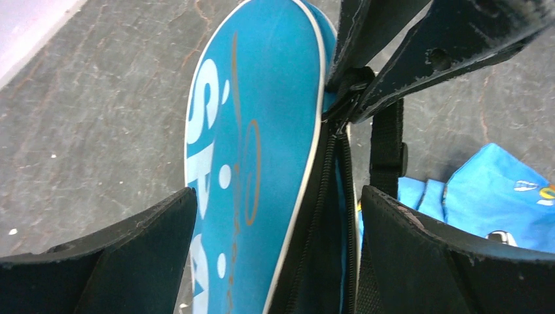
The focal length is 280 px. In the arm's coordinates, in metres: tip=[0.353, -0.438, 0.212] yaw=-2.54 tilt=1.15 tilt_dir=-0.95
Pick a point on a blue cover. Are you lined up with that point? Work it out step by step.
Blue cover: at (259, 99)
Where the gripper would land if lowered vertically: (278, 193)
Error right in the picture ≈ -0.014 m
Error up in the picture ≈ 0.066 m
Picture right, in the arm's axes = (cos(yaw), sin(yaw)) = (cos(-2.54), sin(-2.54)) = (-0.824, -0.566)
Picture up, in the arm's axes = (-sin(yaw), cos(yaw)) = (0.566, -0.824)
Move = error right · picture right + error up · picture up = -0.014 · (-0.824, -0.566) + 0.066 · (0.566, -0.824) = (0.049, -0.046) m
New position = tip + move = (0.353, -0.438) + (0.049, -0.046) = (0.402, -0.484) m
Length of the move = √(0.049² + (-0.046)²) = 0.067 m
Lined up (within 0.02 m)? 0.067 ≥ 0.02, so no
